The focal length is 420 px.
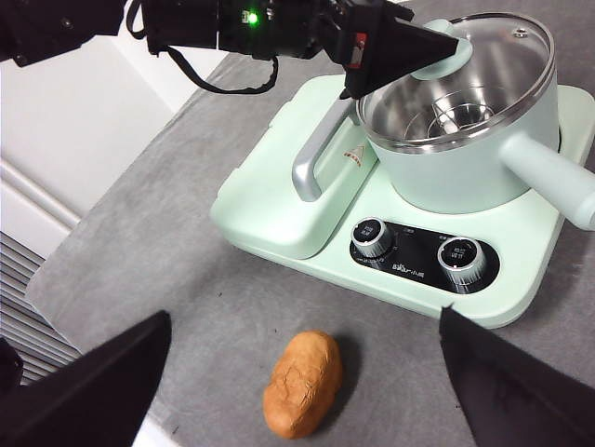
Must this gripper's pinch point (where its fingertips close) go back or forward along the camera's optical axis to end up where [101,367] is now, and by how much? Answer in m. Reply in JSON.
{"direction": "back", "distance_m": 0.034}

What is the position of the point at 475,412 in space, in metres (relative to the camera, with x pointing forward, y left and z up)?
(0.102, -0.041, -0.046)

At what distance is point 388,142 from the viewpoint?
0.33 m

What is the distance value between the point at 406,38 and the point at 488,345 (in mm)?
266

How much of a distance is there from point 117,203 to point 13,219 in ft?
2.63

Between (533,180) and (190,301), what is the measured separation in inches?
17.01

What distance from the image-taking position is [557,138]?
1.129ft

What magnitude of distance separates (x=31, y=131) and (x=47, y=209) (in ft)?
0.87

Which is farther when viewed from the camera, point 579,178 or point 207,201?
point 207,201

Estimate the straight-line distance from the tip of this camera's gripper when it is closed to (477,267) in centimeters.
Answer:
23.5

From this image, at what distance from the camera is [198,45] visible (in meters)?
0.31

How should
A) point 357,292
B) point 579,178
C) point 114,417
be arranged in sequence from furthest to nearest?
point 357,292
point 579,178
point 114,417

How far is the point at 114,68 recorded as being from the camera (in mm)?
1482

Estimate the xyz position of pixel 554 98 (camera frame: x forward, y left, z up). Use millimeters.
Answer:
(312, -185, 92)

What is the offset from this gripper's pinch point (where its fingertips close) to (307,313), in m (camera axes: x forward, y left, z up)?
(0.330, -0.001, -0.069)

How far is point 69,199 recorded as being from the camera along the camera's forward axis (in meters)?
1.49

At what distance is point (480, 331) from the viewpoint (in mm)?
104

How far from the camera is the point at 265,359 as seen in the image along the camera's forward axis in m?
0.44

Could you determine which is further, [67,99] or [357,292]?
[67,99]

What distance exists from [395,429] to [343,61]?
0.29 m

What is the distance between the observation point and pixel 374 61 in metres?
0.31

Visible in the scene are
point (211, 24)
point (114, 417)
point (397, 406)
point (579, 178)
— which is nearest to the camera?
point (114, 417)

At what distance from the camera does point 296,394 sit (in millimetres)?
353

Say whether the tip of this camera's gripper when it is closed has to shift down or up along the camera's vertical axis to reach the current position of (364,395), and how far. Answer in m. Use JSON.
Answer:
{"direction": "down", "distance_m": 0.123}

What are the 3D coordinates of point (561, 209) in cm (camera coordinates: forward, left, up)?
(26.5, -16.1, 0.8)

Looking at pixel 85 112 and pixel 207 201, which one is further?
pixel 85 112

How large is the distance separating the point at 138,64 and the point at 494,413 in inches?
66.19
